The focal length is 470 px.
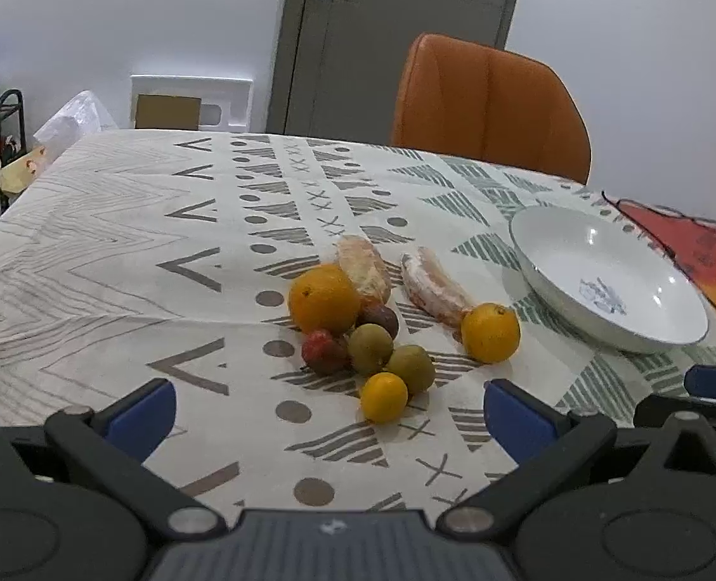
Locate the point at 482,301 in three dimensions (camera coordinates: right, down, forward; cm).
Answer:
(9.2, 0.8, 34.1)

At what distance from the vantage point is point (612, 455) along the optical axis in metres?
0.08

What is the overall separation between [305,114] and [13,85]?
3.874 ft

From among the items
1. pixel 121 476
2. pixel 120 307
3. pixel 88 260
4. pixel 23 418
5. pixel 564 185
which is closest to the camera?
pixel 121 476

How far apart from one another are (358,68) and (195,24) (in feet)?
2.05

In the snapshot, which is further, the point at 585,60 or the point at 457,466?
the point at 585,60

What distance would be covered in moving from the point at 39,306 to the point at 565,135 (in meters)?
0.95

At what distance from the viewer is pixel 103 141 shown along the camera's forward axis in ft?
1.51

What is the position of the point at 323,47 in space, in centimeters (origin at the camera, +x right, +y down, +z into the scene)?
(-11.6, -88.1, 154.6)

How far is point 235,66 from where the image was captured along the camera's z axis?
4.998 ft

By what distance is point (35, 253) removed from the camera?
0.28m

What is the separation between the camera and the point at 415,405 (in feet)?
0.82

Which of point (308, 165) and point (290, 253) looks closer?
point (290, 253)

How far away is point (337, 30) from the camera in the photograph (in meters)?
1.52

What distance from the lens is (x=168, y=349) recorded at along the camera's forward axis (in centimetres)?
24.1

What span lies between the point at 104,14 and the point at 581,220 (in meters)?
1.67

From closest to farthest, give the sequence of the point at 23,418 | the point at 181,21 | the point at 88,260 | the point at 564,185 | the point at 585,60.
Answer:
1. the point at 23,418
2. the point at 88,260
3. the point at 564,185
4. the point at 585,60
5. the point at 181,21

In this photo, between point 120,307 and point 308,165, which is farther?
point 308,165

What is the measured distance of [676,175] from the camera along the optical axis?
94.8cm

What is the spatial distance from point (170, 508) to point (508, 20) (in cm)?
199.8

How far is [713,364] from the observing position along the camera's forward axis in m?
0.34

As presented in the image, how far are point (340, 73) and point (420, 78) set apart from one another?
39.17 inches

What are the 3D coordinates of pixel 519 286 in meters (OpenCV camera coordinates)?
(0.131, -0.003, 0.368)
